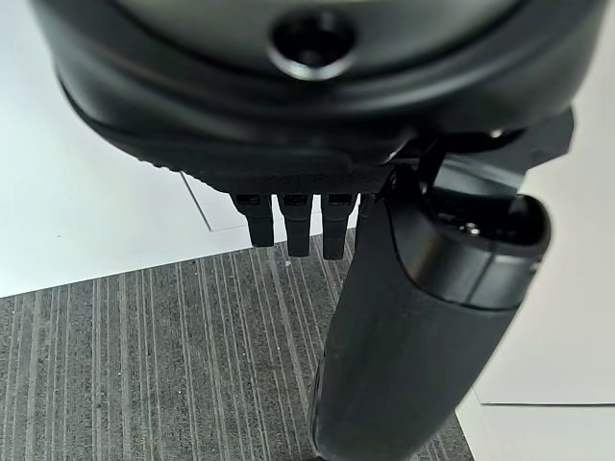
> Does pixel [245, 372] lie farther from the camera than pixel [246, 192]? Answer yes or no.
Yes.
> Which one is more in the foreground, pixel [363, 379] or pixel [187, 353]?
Pixel [363, 379].
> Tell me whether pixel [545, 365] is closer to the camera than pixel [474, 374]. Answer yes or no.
No.
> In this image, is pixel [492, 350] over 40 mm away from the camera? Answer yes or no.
Yes.
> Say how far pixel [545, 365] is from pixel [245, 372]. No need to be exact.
Approximately 453 mm.
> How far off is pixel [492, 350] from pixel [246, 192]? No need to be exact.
Approximately 77 mm.
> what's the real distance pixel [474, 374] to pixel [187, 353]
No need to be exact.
Approximately 575 mm.
